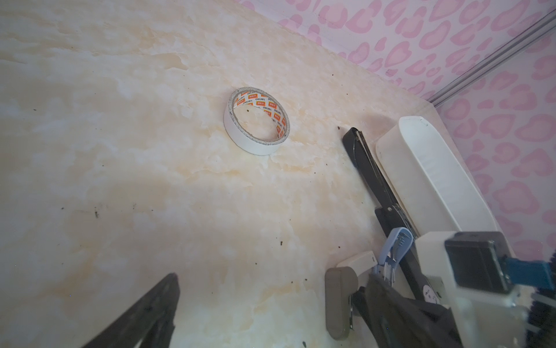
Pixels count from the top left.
Seen from the gripper's frame, the fingertips reach the tape roll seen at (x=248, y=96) by moving 0.029 m to the left, 0.055 m up and 0.236 m forward.
